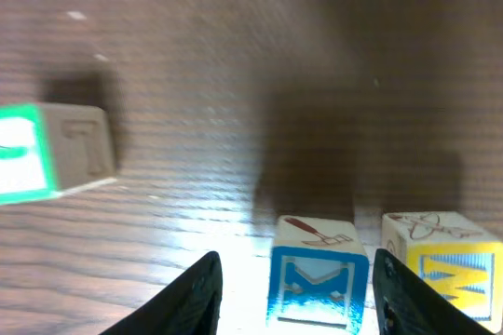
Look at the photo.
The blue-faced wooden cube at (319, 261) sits 1.0 centimeters from the gripper's fingertips.
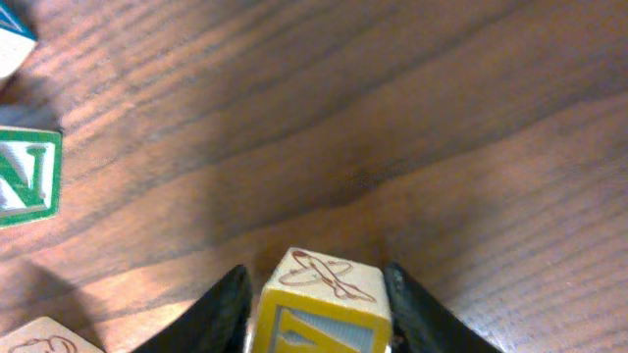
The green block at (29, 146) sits 9.9 centimeters from the gripper's fingertips.
